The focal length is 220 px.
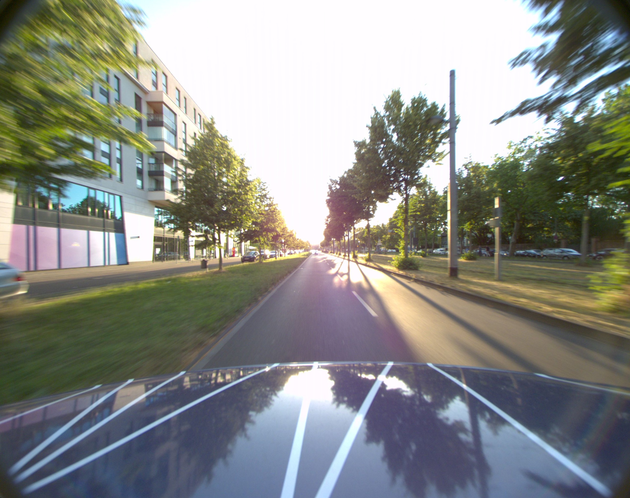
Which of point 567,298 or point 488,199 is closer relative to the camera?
point 567,298

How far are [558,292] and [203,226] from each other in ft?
51.2

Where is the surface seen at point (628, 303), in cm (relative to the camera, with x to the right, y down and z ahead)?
(548, 91, 388)

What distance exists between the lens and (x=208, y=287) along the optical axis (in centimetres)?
898

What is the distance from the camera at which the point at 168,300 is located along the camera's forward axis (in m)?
6.65

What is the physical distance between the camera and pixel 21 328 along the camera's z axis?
14.0ft

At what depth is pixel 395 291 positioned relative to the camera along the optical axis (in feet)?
27.4

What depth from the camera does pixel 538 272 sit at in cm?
1224

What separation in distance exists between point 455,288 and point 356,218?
46.4 ft

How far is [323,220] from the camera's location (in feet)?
146

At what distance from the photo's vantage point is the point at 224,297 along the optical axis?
7.32 meters

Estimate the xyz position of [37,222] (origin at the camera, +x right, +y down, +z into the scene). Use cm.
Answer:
(-1935, -202, 1535)

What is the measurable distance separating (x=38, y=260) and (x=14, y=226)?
2497 millimetres

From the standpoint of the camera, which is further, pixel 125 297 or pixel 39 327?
pixel 125 297

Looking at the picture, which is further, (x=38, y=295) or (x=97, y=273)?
(x=97, y=273)

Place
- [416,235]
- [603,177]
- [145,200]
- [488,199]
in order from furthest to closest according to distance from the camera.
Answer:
[416,235] > [145,200] > [488,199] > [603,177]

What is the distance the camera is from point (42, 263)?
15609mm

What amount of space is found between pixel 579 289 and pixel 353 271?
10683mm

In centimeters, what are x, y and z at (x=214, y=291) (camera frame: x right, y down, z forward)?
(-392, 153, 851)

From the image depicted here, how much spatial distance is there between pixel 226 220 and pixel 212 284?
4404mm

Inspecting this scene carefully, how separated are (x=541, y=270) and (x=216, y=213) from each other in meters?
19.9

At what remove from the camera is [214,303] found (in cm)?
643

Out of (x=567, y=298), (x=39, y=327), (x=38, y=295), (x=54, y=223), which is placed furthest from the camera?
(x=54, y=223)
